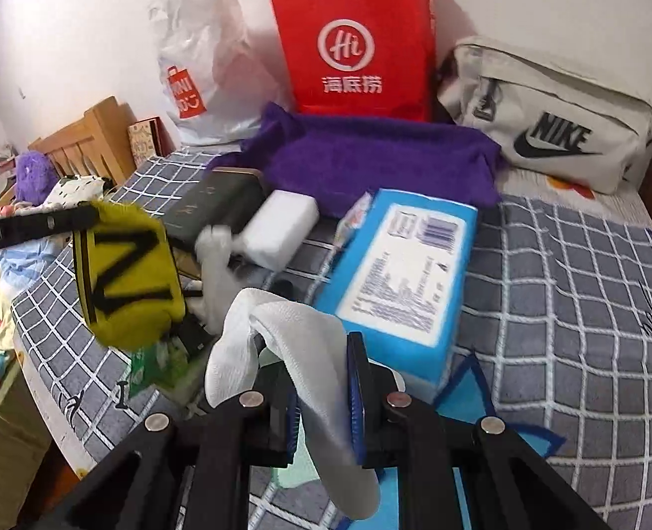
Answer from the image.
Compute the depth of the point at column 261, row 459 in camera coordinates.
It's roughly 62 mm from the lens.
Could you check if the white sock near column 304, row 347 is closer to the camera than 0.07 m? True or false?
false
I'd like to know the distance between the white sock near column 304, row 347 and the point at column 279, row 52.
Somewhere around 622 mm.
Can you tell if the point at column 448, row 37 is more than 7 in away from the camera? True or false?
true
